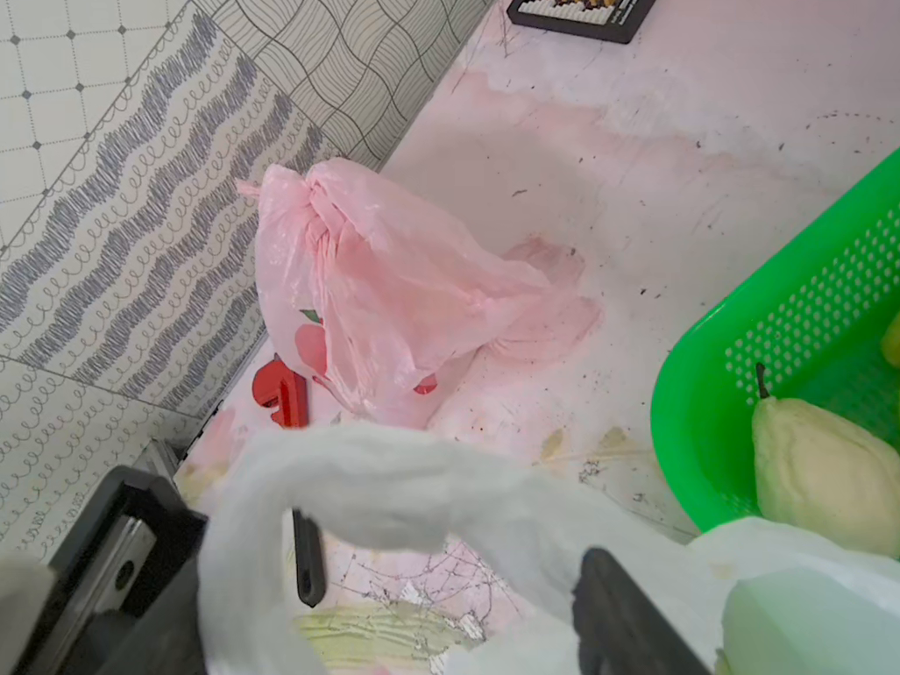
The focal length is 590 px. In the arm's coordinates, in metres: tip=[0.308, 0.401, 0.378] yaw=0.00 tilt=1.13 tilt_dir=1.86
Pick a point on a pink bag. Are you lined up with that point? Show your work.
Pink bag: at (383, 293)
Spot straight below the gripper: (700, 650)
Offset right in the image ≈ -0.141 m
Offset up in the image ≈ 0.201 m
Image right, in the arm's axes = (cos(yaw), sin(yaw)) = (cos(0.00), sin(0.00)) = (1.000, 0.000)
Image up, in the arm's axes = (-sin(yaw), cos(yaw)) = (0.000, 1.000)
Move = offset right · image right + offset up · image up = -0.141 · (1.000, 0.000) + 0.201 · (0.000, 1.000) = (-0.141, 0.201) m
Goal = tip + move = (0.308, 0.401) + (-0.141, 0.201) = (0.167, 0.602) m
Length of the move = √((-0.141)² + 0.201²) = 0.246 m
Lined up (within 0.02 m)? 0.246 ≥ 0.02, so no
